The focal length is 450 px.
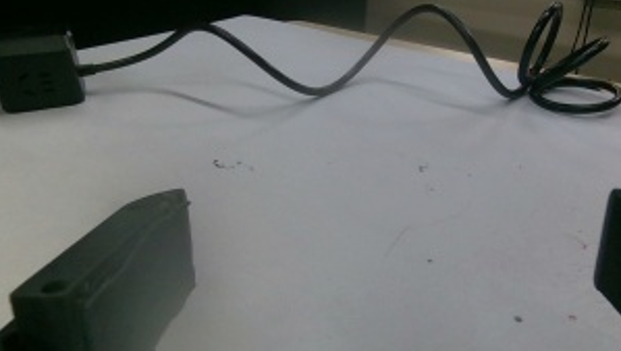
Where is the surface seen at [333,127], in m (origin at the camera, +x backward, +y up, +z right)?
(-0.340, 0.036, 0.018)

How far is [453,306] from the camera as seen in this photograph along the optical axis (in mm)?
185

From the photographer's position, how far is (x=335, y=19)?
123.4 cm

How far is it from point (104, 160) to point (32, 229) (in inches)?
2.87

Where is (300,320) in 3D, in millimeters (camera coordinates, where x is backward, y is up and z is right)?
(-185, -59, -4)

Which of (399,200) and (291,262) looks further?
(399,200)

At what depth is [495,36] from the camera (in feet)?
4.85

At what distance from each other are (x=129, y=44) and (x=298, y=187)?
407 millimetres

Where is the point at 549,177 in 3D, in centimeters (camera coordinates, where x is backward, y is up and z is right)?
(-26.5, -0.1, 14.7)

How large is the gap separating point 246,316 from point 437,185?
0.14 m

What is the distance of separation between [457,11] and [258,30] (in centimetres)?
114.6

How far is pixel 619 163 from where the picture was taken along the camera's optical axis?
274mm

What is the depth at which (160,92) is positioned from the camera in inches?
16.64

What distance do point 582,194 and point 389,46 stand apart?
1.063 ft

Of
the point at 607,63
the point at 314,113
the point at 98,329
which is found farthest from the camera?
the point at 607,63

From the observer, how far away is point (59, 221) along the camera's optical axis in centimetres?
25.6

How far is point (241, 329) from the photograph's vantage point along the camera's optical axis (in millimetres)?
184

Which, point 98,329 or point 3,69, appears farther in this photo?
point 3,69

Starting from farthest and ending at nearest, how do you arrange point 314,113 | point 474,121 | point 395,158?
point 314,113 → point 474,121 → point 395,158

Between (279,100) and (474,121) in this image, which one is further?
(279,100)

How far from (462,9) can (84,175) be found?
1.50m

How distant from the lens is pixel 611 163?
0.27m

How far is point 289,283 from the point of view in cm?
20.4
